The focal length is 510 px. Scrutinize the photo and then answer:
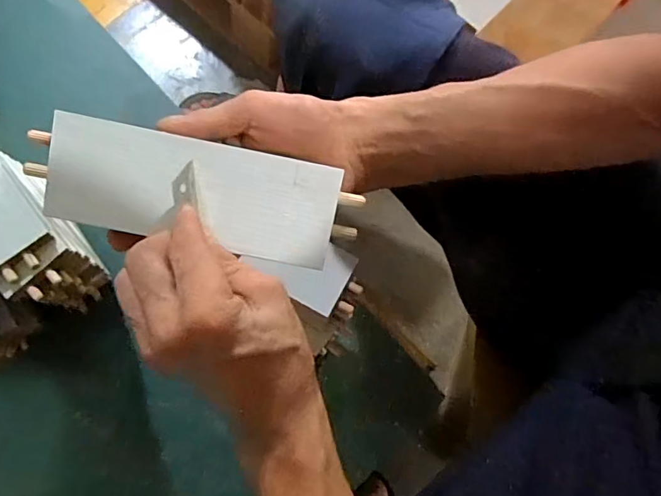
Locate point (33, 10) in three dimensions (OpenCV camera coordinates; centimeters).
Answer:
(-45.4, -36.3, 74.4)

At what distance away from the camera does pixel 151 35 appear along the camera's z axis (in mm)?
899

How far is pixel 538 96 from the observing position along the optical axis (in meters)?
0.325

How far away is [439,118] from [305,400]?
0.626ft

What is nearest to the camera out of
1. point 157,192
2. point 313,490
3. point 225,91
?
point 313,490

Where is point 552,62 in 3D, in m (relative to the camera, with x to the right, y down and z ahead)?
(0.142, -0.119, 0.338)

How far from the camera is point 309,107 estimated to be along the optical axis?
1.016 ft

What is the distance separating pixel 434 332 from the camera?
784 millimetres

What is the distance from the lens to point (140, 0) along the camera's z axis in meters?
0.921

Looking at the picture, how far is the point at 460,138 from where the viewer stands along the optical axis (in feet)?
1.080

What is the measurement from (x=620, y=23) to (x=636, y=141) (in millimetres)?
1007

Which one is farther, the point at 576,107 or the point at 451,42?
the point at 451,42

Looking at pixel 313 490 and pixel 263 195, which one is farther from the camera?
pixel 263 195

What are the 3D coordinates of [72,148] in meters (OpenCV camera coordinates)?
(-0.154, -0.059, 0.293)

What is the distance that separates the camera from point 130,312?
0.262 meters

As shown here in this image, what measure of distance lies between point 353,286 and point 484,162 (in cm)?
18.4

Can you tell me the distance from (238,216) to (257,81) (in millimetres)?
640

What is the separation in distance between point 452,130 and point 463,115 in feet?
0.038

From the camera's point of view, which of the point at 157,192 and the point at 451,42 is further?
the point at 451,42

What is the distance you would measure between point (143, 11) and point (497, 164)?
0.821m

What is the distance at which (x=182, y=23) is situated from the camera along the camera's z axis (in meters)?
0.911

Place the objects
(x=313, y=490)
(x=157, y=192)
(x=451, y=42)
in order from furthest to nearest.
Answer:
1. (x=451, y=42)
2. (x=157, y=192)
3. (x=313, y=490)

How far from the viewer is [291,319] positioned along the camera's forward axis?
27.2 cm
